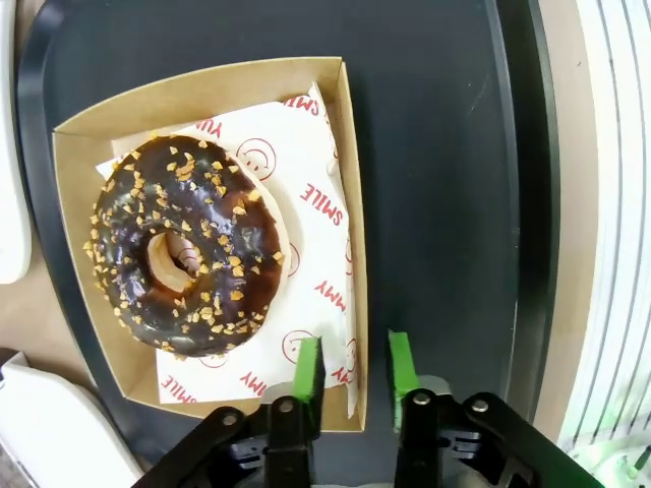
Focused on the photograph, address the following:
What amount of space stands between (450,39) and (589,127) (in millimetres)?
70

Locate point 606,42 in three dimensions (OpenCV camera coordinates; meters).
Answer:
(0.231, -0.186, 0.206)

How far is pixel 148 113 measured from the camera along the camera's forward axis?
0.135m

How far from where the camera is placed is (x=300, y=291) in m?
0.157

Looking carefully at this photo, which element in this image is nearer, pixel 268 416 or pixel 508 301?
pixel 268 416

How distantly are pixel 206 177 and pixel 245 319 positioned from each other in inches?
2.12

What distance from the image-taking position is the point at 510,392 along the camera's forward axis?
0.167 m

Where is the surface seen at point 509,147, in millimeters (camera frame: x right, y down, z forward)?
(70, -46, 130)

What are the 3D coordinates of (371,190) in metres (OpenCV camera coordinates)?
(0.016, -0.029, 0.145)

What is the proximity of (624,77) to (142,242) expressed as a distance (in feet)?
1.204

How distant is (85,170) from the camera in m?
0.145

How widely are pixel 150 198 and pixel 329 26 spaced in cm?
9.6

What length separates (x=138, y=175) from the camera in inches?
4.77

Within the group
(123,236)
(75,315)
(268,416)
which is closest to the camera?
(268,416)

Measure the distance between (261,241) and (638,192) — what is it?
32.4cm

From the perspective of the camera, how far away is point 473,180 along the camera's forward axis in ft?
0.451

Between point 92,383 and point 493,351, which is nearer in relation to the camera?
point 493,351

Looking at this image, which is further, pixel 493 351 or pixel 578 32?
pixel 493 351

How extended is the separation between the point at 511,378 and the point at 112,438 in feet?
0.848

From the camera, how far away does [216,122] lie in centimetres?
14.0

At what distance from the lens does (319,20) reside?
0.124 m

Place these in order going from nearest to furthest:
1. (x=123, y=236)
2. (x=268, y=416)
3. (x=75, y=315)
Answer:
(x=268, y=416)
(x=123, y=236)
(x=75, y=315)

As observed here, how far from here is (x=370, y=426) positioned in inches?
7.36
